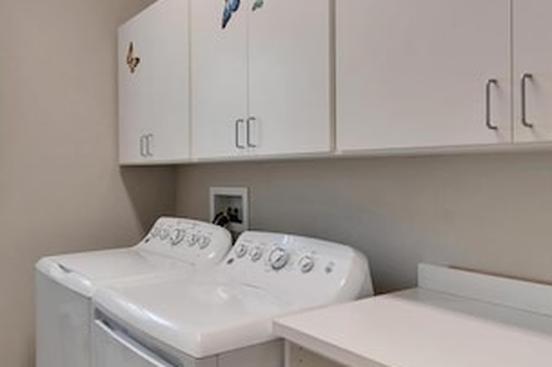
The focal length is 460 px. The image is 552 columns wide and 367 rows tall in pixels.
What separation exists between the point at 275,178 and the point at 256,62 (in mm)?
619

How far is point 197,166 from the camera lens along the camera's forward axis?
8.71ft

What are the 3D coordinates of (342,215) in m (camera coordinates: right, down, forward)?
(0.24, 0.13, 1.83)

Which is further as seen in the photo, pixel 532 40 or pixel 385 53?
pixel 385 53

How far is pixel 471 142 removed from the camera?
1120 mm

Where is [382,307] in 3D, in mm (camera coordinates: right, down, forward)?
(279, 346, 1307)

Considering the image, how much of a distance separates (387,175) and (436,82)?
0.56m

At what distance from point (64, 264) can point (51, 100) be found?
1.01 metres

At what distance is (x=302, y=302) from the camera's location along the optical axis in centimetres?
136

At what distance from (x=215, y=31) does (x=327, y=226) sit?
904mm

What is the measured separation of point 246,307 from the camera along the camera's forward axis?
1.26 metres

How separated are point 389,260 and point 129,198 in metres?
1.61

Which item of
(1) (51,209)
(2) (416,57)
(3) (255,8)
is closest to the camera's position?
(2) (416,57)

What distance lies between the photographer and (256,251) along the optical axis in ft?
5.55

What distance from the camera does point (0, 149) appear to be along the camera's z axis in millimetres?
2175

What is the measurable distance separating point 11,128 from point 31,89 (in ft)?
0.76

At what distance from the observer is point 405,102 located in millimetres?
1230

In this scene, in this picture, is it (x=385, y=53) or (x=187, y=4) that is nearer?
(x=385, y=53)

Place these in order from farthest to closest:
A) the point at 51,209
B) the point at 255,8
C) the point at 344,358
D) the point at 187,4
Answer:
the point at 51,209 > the point at 187,4 > the point at 255,8 > the point at 344,358

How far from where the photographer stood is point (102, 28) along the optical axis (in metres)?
2.54

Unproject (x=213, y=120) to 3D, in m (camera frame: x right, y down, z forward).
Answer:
(-0.27, -0.25, 1.86)

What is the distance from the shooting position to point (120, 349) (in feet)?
4.27

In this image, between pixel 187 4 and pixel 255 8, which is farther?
pixel 187 4
